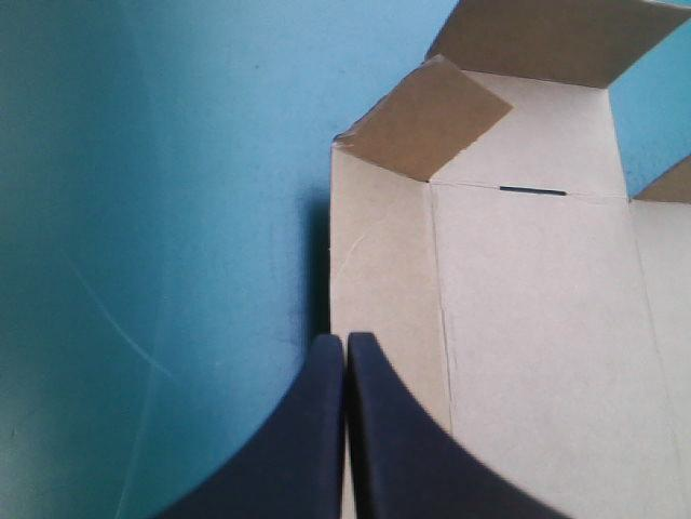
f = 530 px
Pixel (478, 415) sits 36.0 centimetres from the camera.
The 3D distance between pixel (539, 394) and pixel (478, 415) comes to 5.0 centimetres.
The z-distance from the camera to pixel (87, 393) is 30.4 centimetres.
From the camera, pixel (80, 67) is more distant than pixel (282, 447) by 29.2 centimetres.
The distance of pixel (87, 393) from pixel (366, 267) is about 18.4 centimetres.
